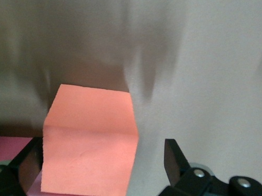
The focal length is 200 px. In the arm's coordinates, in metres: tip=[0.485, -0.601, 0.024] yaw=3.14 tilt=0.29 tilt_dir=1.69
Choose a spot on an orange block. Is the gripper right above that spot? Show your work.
Orange block: pixel (90, 141)
Going straight down, the gripper lands at: (105, 149)
Gap right in the image: about -0.007 m
Gap up in the image: about 0.032 m
Image right, in the arm's axes = (cos(yaw), sin(yaw)) = (cos(3.14), sin(3.14)) = (-1.000, 0.002)
Image up, in the arm's axes = (-sin(yaw), cos(yaw)) = (-0.002, -1.000)
Move = gap right * image right + gap up * image up = -0.007 * (-1.000, 0.002) + 0.032 * (-0.002, -1.000) = (0.007, -0.032) m
Goal = tip + move = (0.485, -0.601) + (0.007, -0.032) = (0.492, -0.633) m
Length of the move = sqrt(0.007^2 + (-0.032)^2) = 0.033 m
Lined up (within 0.02 m)? 0.033 >= 0.02, so no
